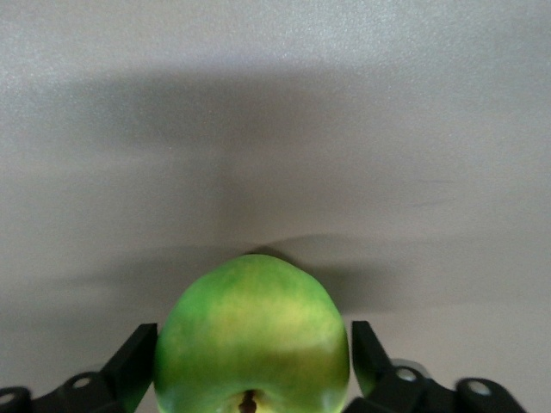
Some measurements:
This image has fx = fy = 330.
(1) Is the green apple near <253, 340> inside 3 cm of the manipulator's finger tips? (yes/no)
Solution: No.
